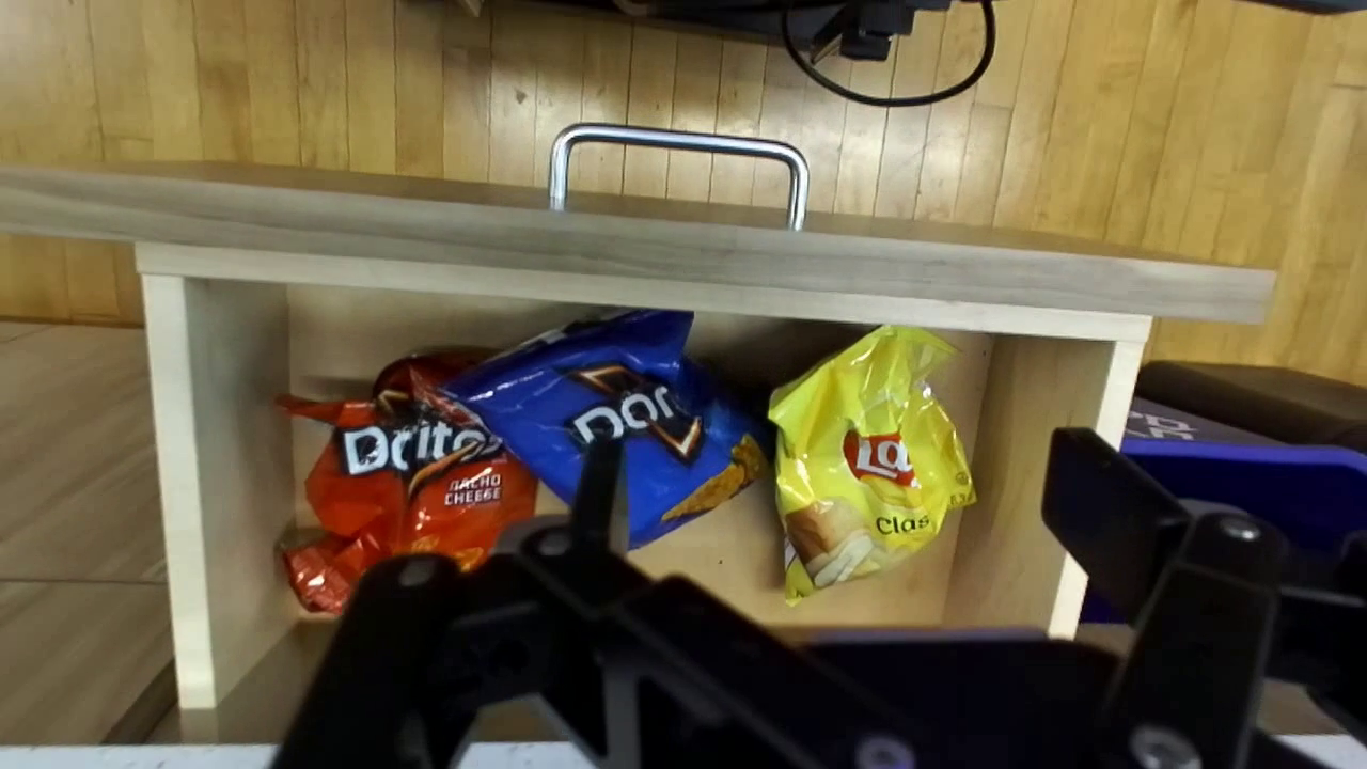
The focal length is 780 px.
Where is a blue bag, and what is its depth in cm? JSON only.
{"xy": [600, 377], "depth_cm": 31.0}
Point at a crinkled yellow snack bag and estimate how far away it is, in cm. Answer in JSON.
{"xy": [870, 468], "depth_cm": 33.5}
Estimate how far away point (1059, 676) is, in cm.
9.1
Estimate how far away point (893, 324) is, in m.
0.300
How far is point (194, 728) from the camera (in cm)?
30.8
